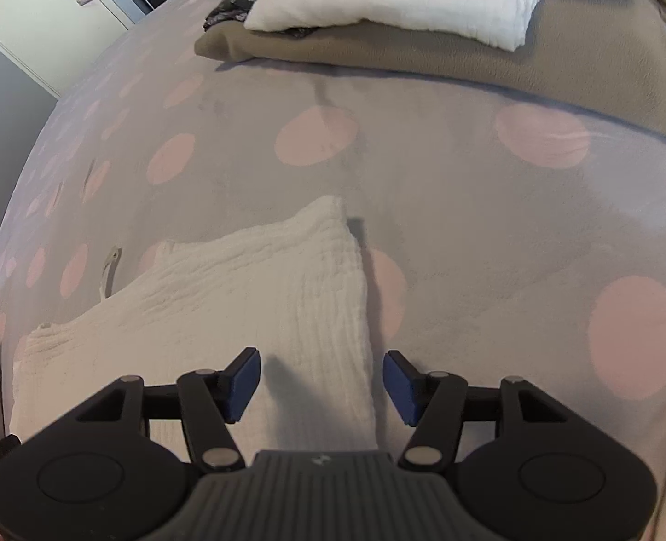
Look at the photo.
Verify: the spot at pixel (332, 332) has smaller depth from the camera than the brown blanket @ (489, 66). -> Yes
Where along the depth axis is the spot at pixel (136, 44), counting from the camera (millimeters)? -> Roughly 723 millimeters
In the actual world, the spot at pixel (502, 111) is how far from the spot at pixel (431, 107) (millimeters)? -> Roughly 57 millimeters
